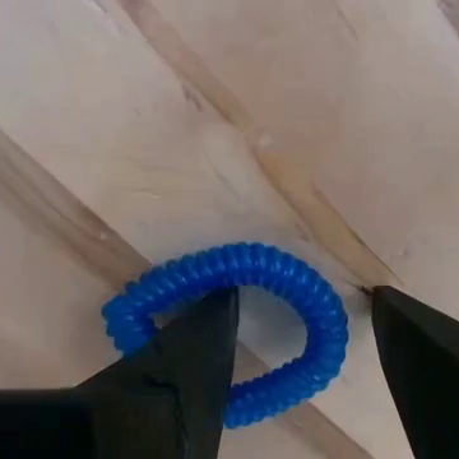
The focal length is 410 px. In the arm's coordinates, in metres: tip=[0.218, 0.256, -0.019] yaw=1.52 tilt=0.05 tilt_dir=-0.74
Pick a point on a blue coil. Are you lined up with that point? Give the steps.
Blue coil: at (242, 263)
Spot straight below the gripper: (311, 299)
Offset right in the image: about -0.016 m
Offset up in the image: about 0.017 m
Image right, in the arm's axes = (cos(yaw), sin(yaw)) = (cos(1.52), sin(1.52)) = (0.051, 0.999)
Image up, in the arm's axes = (-sin(yaw), cos(yaw)) = (-0.999, 0.051)
Move = offset right * image right + offset up * image up = -0.016 * (0.051, 0.999) + 0.017 * (-0.999, 0.051) = (-0.018, -0.015) m
New position = tip + move = (0.218, 0.256) + (-0.018, -0.015) = (0.200, 0.241) m
Distance to move = sqrt((-0.018)^2 + (-0.015)^2) = 0.023 m
Lined up (within 0.02 m)? 0.023 >= 0.02, so no
